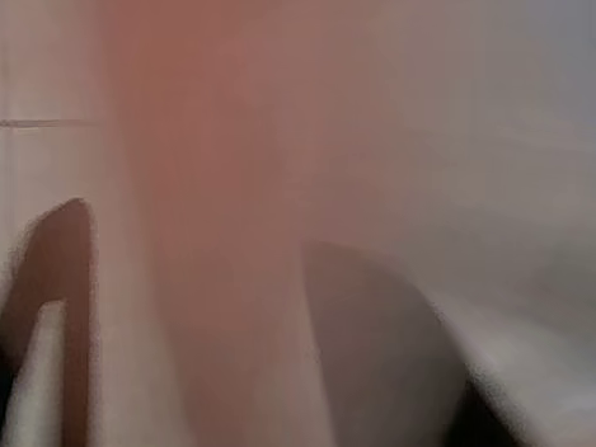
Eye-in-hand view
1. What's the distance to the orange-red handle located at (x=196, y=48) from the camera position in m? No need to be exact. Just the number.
0.28
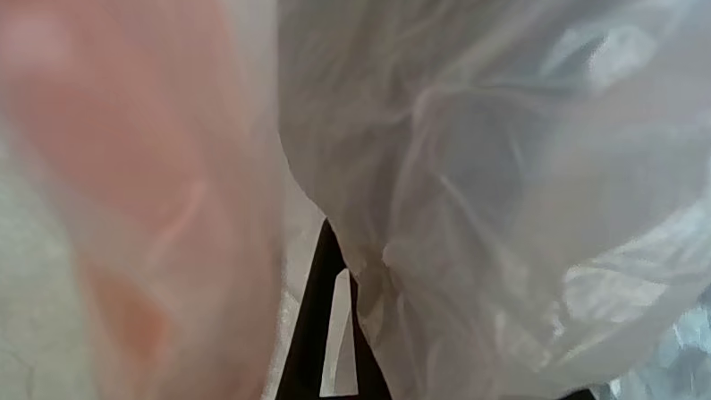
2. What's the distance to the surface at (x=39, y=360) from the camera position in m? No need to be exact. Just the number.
0.39
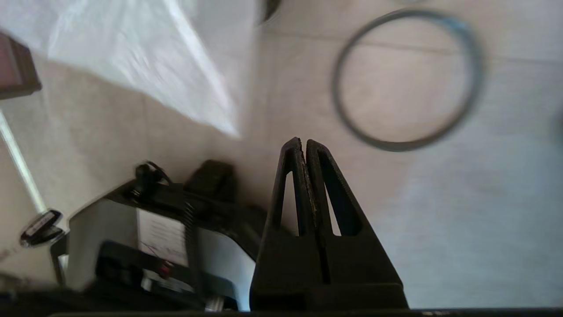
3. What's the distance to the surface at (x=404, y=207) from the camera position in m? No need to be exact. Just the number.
0.61
